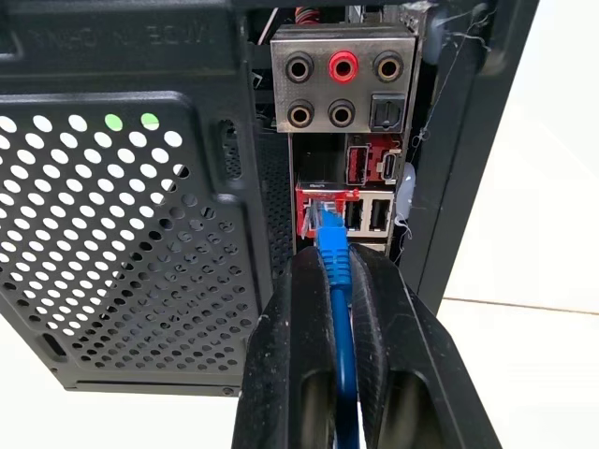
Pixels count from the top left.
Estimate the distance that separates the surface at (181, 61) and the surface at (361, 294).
About 71 millimeters
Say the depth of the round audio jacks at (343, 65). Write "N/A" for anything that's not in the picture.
About 92 millimeters
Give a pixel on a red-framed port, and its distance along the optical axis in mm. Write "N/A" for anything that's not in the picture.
(302, 198), 119 millimeters
